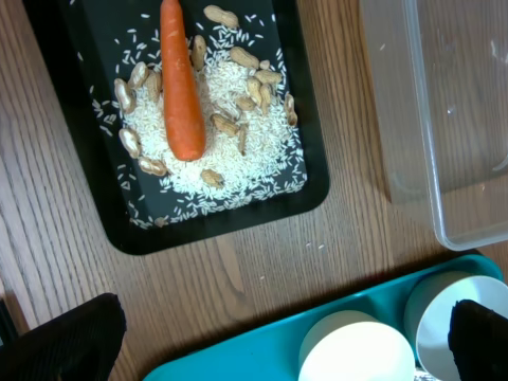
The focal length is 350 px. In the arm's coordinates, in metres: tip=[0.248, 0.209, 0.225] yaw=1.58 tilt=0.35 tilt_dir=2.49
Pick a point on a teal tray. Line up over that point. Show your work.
Teal tray: pixel (257, 356)
Where the gripper would land: (232, 183)
Error right in the image ≈ 0.022 m
Error up in the image ≈ -0.181 m
Image right, in the arm's axes = (cos(yaw), sin(yaw)) = (cos(1.58), sin(1.58)) = (-0.009, 1.000)
Image up, in the arm's axes = (-sin(yaw), cos(yaw)) = (-1.000, -0.009)
Move = error right × image right + error up × image up = 0.022 × (-0.009, 1.000) + (-0.181) × (-1.000, -0.009) = (0.181, 0.024) m
Goal = tip + move = (0.248, 0.209) + (0.181, 0.024) = (0.429, 0.233) m
Length of the move = √(0.181² + 0.024²) = 0.183 m
Lined up before moving (within 0.02 m)? 0.183 ≥ 0.02, so no
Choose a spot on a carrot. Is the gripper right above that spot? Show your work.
Carrot: pixel (184, 120)
Where the gripper would land: (232, 183)
Error right in the image ≈ -0.037 m
Error up in the image ≈ 0.055 m
Image right, in the arm's axes = (cos(yaw), sin(yaw)) = (cos(1.58), sin(1.58)) = (-0.009, 1.000)
Image up, in the arm's axes = (-sin(yaw), cos(yaw)) = (-1.000, -0.009)
Move = error right × image right + error up × image up = -0.037 × (-0.009, 1.000) + 0.055 × (-1.000, -0.009) = (-0.055, -0.037) m
Goal = tip + move = (0.248, 0.209) + (-0.055, -0.037) = (0.193, 0.172) m
Length of the move = √((-0.055)² + (-0.037)²) = 0.066 m
Lined up (within 0.02 m)? 0.066 ≥ 0.02, so no
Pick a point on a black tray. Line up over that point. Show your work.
Black tray: pixel (137, 241)
Where the gripper would land: (232, 183)
Error right in the image ≈ -0.083 m
Error up in the image ≈ -0.047 m
Image right, in the arm's axes = (cos(yaw), sin(yaw)) = (cos(1.58), sin(1.58)) = (-0.009, 1.000)
Image up, in the arm's axes = (-sin(yaw), cos(yaw)) = (-1.000, -0.009)
Move = error right × image right + error up × image up = -0.083 × (-0.009, 1.000) + (-0.047) × (-1.000, -0.009) = (0.048, -0.083) m
Goal = tip + move = (0.248, 0.209) + (0.048, -0.083) = (0.296, 0.126) m
Length of the move = √(0.048² + (-0.083)²) = 0.096 m
Lined up before moving (within 0.02 m)? 0.096 ≥ 0.02, so no
